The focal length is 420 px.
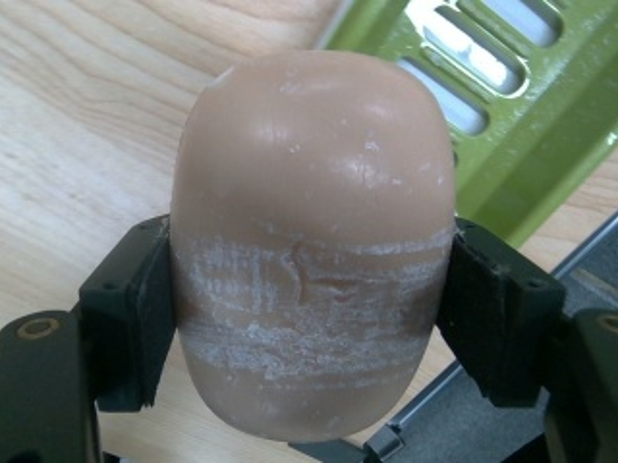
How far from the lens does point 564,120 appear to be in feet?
0.491

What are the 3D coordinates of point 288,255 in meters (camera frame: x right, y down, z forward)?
(-0.004, 0.004, 0.073)

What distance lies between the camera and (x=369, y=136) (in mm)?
70

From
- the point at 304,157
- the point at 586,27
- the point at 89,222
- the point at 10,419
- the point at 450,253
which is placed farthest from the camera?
the point at 89,222

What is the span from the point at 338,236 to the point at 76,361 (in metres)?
0.045

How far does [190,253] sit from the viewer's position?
3.12 inches

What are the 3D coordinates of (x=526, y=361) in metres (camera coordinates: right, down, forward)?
(0.038, 0.023, 0.075)

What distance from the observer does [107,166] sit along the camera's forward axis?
160mm

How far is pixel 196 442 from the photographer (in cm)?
23.1

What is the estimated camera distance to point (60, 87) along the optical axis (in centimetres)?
14.5

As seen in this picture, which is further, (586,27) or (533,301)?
(586,27)

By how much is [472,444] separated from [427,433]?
15.5 centimetres

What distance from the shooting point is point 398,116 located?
2.82 inches

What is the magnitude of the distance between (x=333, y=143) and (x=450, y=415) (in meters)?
1.404

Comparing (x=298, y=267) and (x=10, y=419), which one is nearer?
(x=10, y=419)

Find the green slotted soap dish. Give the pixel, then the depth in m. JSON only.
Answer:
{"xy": [499, 87], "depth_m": 0.153}

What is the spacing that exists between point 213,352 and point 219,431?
0.558 feet

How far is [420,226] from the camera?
77 mm
